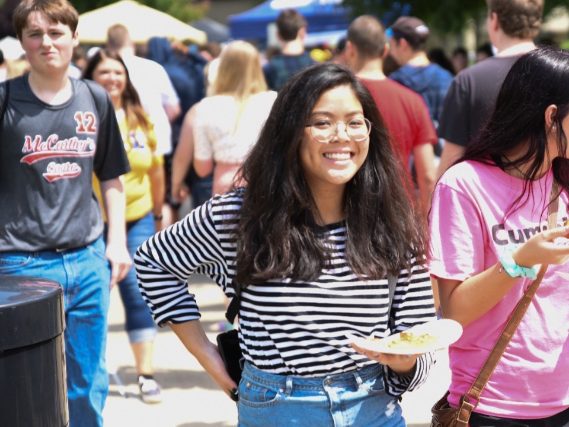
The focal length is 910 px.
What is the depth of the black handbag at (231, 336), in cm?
274.0
